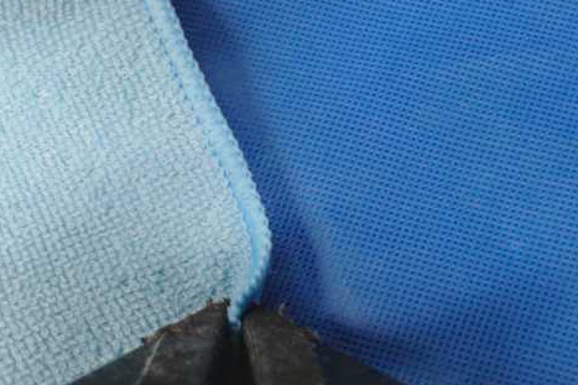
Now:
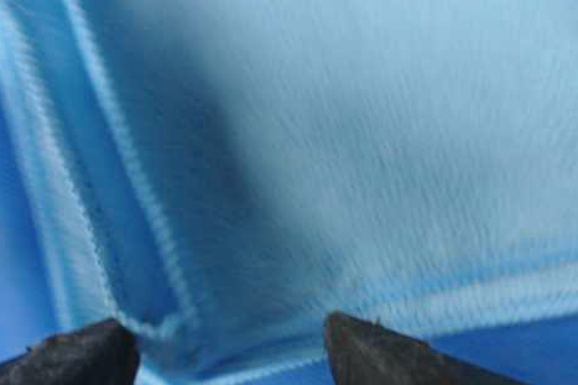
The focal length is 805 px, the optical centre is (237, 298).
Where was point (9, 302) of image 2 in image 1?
out of view
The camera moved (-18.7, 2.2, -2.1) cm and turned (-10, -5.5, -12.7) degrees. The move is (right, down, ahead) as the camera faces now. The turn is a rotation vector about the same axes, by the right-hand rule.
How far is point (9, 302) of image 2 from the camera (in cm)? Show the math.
Same point in image 1: out of view, so can't triangulate
Depth ≈ 19.7 cm
